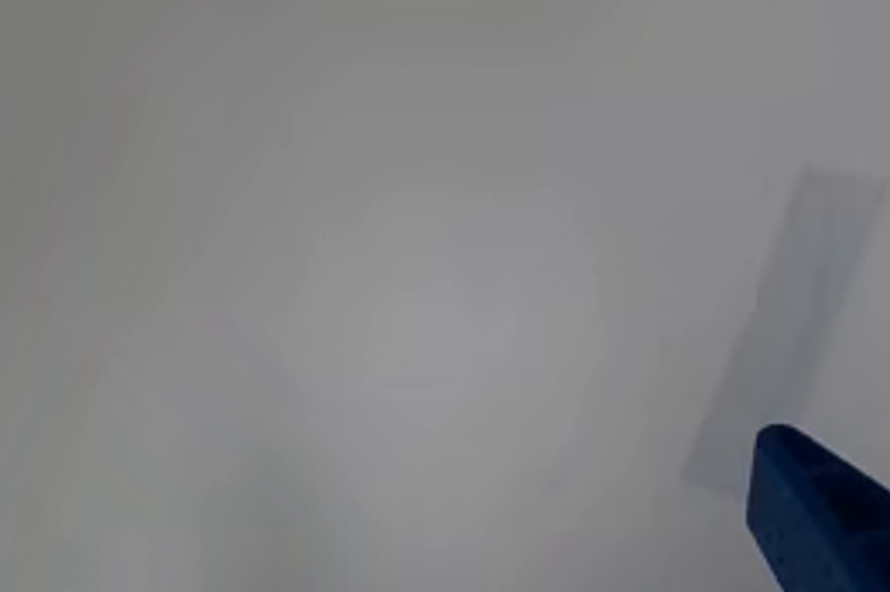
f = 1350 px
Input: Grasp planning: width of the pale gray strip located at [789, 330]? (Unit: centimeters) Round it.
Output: 2cm
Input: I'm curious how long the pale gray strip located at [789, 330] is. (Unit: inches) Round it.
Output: 3in
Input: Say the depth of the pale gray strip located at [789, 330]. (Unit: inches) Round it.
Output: 13in
